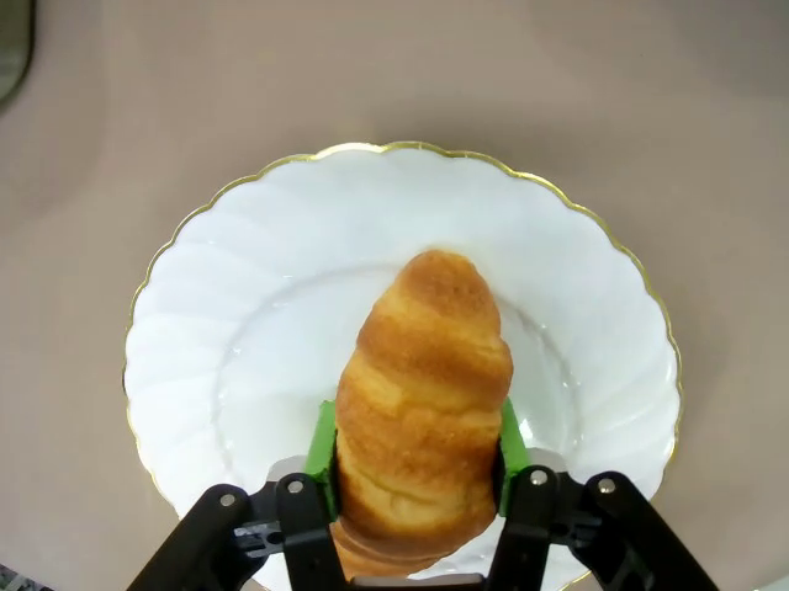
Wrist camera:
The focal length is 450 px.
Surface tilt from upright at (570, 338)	81°
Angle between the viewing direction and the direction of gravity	18°
